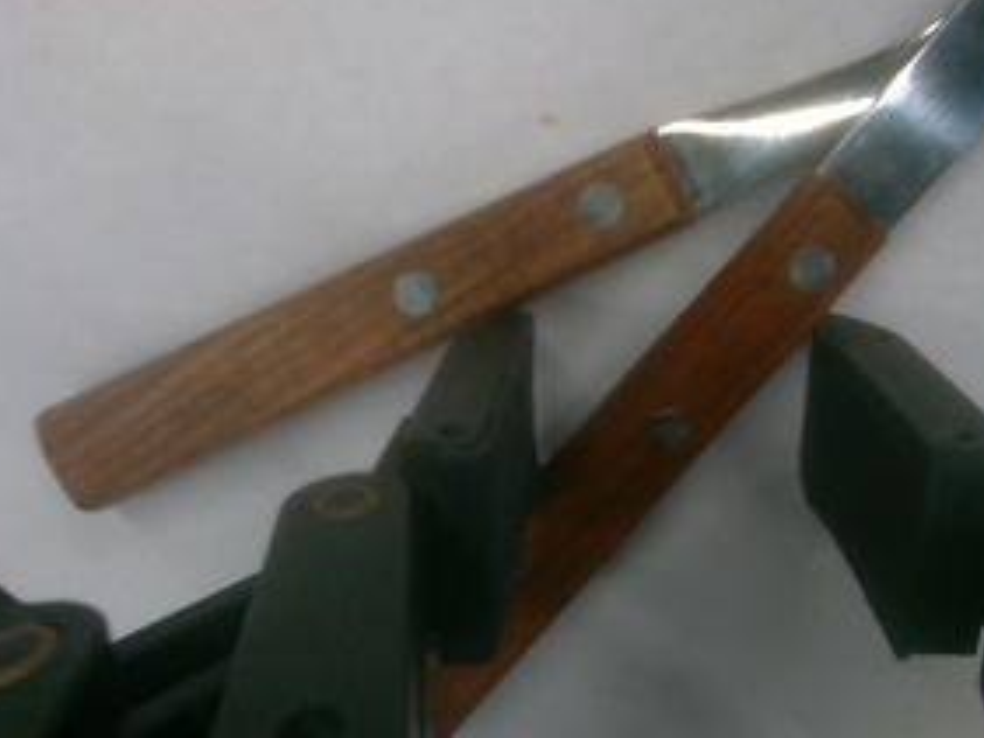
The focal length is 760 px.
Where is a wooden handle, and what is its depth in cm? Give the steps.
Location: (162, 414)
Opposite edges: (56, 467), (674, 168)
Span in the image = √((674 − 56)² + (467 − 168)²) = 687 px
Real span ≈ 9.4 cm
Depth = focal length × real span ÷ span in the image = 760 × 9.4 ÷ 687 = 10.4 cm
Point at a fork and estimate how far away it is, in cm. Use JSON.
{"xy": [222, 386], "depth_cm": 10.2}
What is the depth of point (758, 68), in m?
0.106
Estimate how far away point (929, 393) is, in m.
0.074
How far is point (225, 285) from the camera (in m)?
0.114
